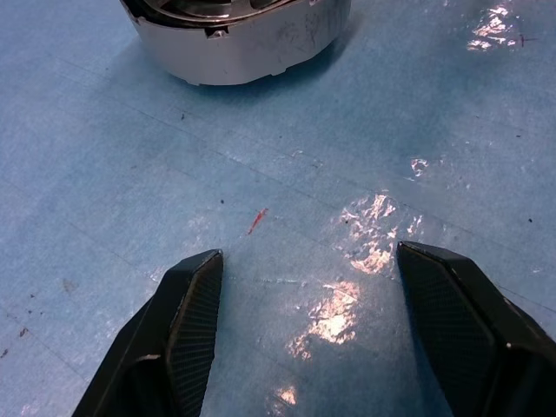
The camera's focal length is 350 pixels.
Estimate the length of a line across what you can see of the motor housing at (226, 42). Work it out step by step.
True span ≈ 7.1 cm
Edges: (142, 42), (331, 42)
Apparent span = 331 - 142 = 189 px
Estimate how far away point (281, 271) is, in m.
0.11
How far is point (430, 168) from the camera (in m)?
0.11
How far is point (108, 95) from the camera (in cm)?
15.4
